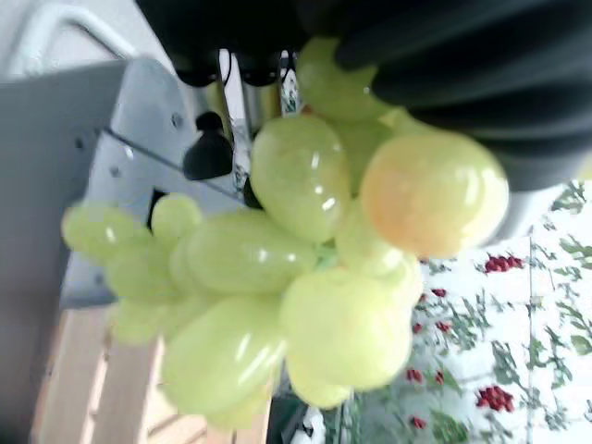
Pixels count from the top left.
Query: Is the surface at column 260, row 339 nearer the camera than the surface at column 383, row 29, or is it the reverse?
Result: surface at column 383, row 29
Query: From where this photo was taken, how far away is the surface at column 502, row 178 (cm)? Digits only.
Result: 6
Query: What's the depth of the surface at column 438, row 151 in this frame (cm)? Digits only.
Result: 6
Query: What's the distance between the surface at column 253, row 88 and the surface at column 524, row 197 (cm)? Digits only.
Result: 10
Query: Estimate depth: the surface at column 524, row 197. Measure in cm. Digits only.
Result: 7
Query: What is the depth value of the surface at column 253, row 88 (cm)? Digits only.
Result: 12
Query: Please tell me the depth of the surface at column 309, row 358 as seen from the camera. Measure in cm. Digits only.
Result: 7
